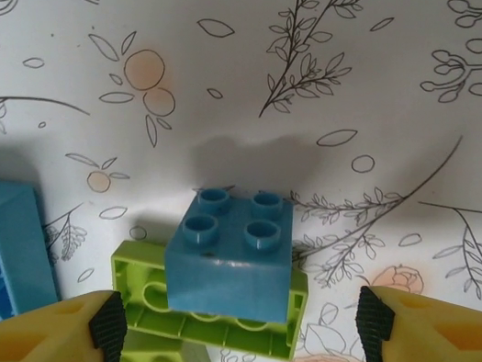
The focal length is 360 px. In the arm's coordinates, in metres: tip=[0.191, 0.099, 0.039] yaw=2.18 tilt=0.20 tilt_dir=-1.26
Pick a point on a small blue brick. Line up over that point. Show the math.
Small blue brick: at (232, 260)
Where the gripper would land: (241, 304)
Gap right in the picture: about -0.002 m
Gap up in the picture: about 0.015 m
Picture right, in the arm's axes = (cos(yaw), sin(yaw)) = (cos(2.18), sin(2.18)) = (-0.572, 0.820)
Picture up, in the arm's axes = (-sin(yaw), cos(yaw)) = (-0.820, -0.572)
Move = gap right * picture right + gap up * picture up = -0.002 * (-0.572, 0.820) + 0.015 * (-0.820, -0.572) = (-0.011, -0.010) m
Goal = tip + move = (0.191, 0.099) + (-0.011, -0.010) = (0.180, 0.089) m
Distance to move = sqrt((-0.011)^2 + (-0.010)^2) = 0.015 m
Already lined up (within 0.02 m)? 0.015 < 0.02, so yes
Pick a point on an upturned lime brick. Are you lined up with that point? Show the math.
Upturned lime brick: at (216, 324)
Where the gripper would land: (241, 304)
Gap right in the picture: about -0.014 m
Gap up in the picture: about -0.032 m
Picture right, in the arm's axes = (cos(yaw), sin(yaw)) = (cos(2.18), sin(2.18)) = (-0.572, 0.820)
Picture up, in the arm's axes = (-sin(yaw), cos(yaw)) = (-0.820, -0.572)
Move = gap right * picture right + gap up * picture up = -0.014 * (-0.572, 0.820) + (-0.032) * (-0.820, -0.572) = (0.034, 0.007) m
Goal = tip + move = (0.191, 0.099) + (0.034, 0.007) = (0.225, 0.106) m
Distance to move = sqrt(0.034^2 + 0.007^2) = 0.035 m
Lined up (within 0.02 m)? 0.035 >= 0.02, so no
